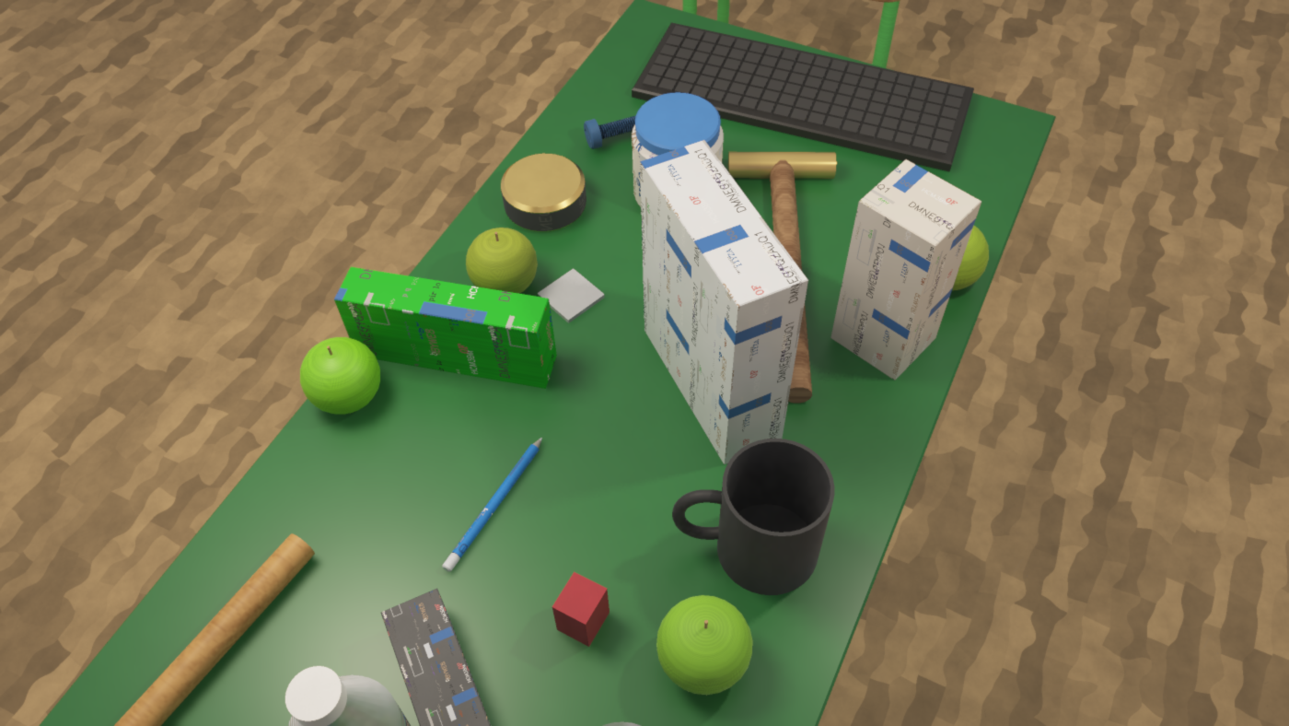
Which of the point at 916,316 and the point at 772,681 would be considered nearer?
the point at 772,681

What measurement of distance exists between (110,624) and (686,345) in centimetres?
128.2

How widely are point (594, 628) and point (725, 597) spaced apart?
107 millimetres

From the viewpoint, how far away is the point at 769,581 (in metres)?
0.808

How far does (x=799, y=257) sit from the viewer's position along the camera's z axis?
1011 millimetres

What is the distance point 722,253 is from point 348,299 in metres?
0.346

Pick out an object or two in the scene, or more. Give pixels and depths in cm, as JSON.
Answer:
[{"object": "keyboard", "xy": [811, 95], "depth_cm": 115.7}, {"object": "can", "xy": [543, 193], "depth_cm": 104.8}]

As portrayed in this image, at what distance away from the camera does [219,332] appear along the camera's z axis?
2.041 m

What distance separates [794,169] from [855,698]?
0.892 m

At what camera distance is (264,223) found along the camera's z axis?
221.3 centimetres

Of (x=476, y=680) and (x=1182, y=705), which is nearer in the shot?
(x=476, y=680)

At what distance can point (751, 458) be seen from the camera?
0.805 meters

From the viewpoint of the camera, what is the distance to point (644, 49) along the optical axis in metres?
1.236

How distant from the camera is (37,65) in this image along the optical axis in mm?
2539

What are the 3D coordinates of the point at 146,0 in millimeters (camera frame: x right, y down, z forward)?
(-1274, -927, 2690)

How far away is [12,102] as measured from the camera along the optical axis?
8.068ft

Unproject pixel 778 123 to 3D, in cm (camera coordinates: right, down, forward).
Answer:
(14.5, -25.8, 113.7)

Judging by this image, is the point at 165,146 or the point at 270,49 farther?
the point at 270,49
